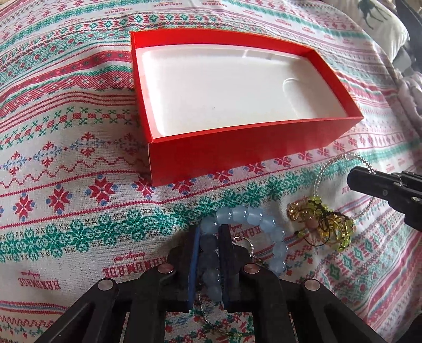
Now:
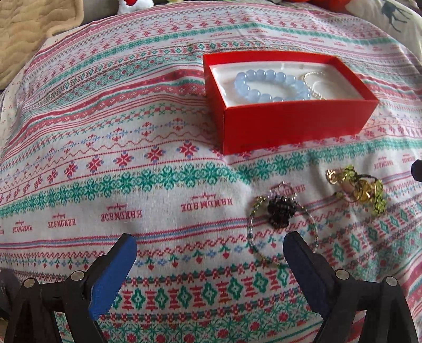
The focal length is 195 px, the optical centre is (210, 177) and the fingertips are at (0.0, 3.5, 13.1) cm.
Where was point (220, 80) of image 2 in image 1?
[153, 72]
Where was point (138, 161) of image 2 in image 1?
[40, 211]
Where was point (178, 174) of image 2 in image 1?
[92, 230]
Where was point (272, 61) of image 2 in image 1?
[229, 45]
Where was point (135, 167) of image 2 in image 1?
[37, 221]
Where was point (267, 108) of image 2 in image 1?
[212, 135]
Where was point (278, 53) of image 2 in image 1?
[238, 35]
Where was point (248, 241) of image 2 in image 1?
[192, 309]
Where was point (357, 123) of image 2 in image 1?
[329, 136]
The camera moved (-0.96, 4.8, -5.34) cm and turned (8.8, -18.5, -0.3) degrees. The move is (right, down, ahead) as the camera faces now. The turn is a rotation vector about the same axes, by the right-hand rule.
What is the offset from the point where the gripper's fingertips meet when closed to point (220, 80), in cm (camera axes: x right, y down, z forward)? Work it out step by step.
In image 1: (153, 72)
Lens distortion: noticeable, but triangulation still works here
With the camera's turn undone = (153, 72) rotated by (-8.8, 18.5, 0.3) degrees = (220, 111)
Parallax in y = 111 - 80 = 31 px
Pixels from centre = 111 - 177 = -66 px
Depth = (focal length × move down - pixels from centre × move ahead) / parallax = (195 × 4.8 - (-66) × (-5.34)) / 31 = (936 - 352.44) / 31 = 583.56 / 31 = 18.8 cm
Right of the camera ≈ 1.0 cm
Down from the camera ≈ -10.3 cm
From the fingertips = (right, down, depth) - fingertips = (1.0, -10.3, 18.8) - (0.0, 3.5, 13.1) = (1.0, -13.8, 5.7) cm
Between the fingers? no
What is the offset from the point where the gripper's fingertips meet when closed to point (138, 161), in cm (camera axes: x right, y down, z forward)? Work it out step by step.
In image 1: (40, 211)
Lens distortion: too large to triangulate
Depth by eye ≈ 16.0 cm
Right of the camera ≈ -6.2 cm
Down from the camera ≈ -1.4 cm
From the fingertips = (right, down, depth) - fingertips = (-6.2, -1.4, 16.0) - (0.0, 3.5, 13.1) = (-6.2, -4.9, 2.9) cm
Between the fingers? no
